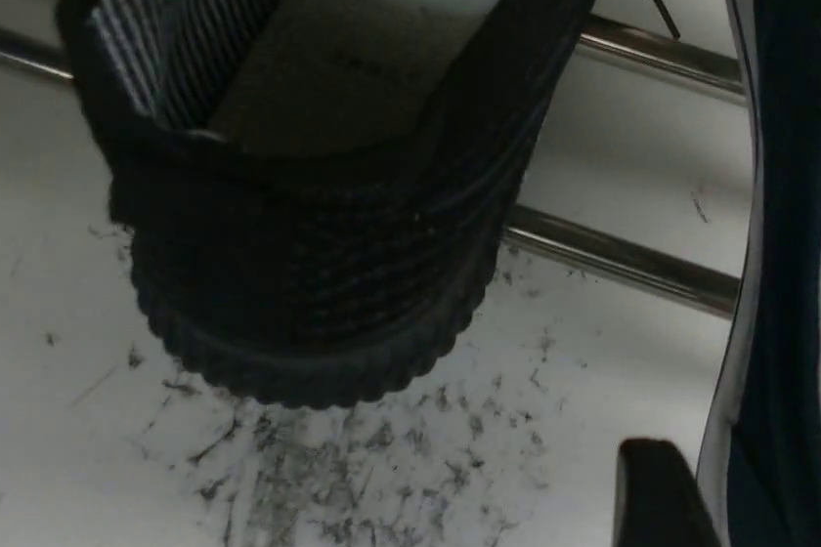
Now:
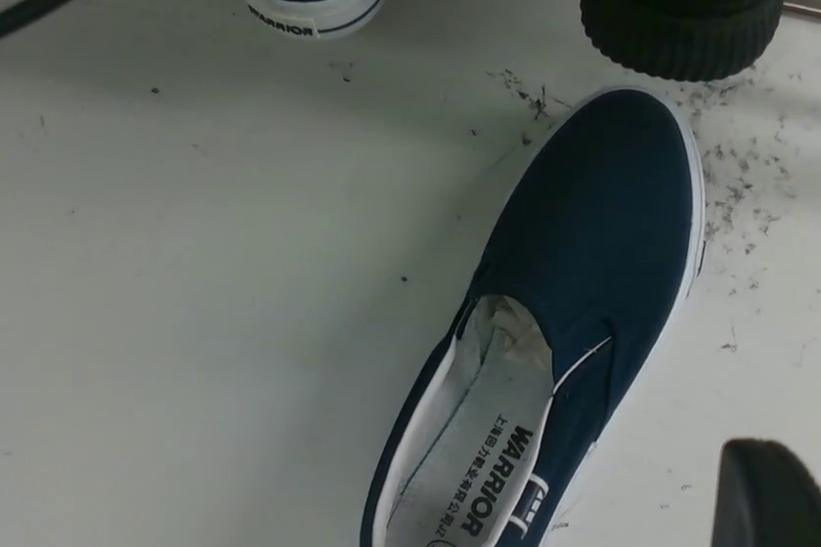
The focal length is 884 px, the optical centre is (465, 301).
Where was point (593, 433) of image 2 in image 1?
out of view
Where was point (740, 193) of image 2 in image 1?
[464, 476]
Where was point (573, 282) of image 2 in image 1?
out of view
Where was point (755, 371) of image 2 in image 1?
out of view
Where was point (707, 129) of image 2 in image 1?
hidden
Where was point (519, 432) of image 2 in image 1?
out of view
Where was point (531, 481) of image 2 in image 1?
out of view
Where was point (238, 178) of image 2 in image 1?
out of view
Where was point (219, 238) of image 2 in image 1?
out of view
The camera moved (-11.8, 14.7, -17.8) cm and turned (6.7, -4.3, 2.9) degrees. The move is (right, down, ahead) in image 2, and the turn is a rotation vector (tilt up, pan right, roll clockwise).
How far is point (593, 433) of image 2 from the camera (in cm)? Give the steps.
In image 1: out of view, so can't triangulate
Estimated depth ≈ 37.7 cm
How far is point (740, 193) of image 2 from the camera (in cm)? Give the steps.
In image 1: (464, 476)
Lens distortion: small
With the camera's turn undone = (464, 476) rotated by (-6.7, 4.3, -2.9) degrees = (543, 585)
Parallax in y = 585 - 193 = 392 px
Pixels from centre = 585 - 301 = 284 px
Depth = (focal length * move down - pixels from centre * move ahead) / parallax = (884 * 14.7 - 284 * (-17.8)) / 392 = (12994.8 - (-5055.2)) / 392 = 18050 / 392 = 46.0 cm
